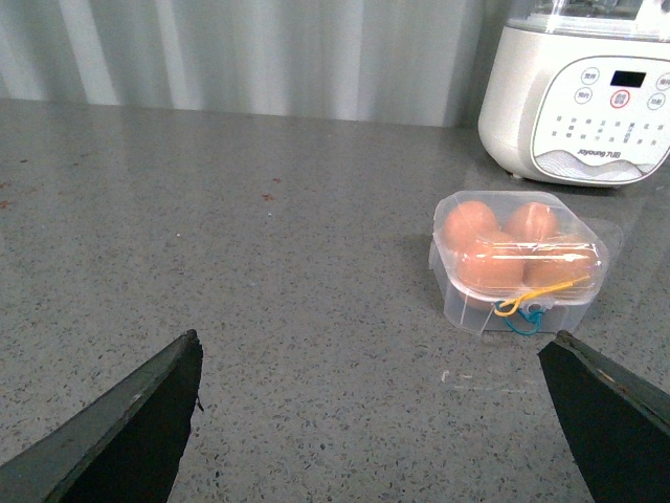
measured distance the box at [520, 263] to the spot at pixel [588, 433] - 19 centimeters
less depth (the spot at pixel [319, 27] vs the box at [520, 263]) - The box at [520, 263]
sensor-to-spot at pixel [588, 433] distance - 9 centimeters
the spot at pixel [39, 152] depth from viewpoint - 53 centimeters
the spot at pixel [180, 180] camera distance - 47 centimeters
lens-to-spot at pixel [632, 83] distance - 42 centimeters
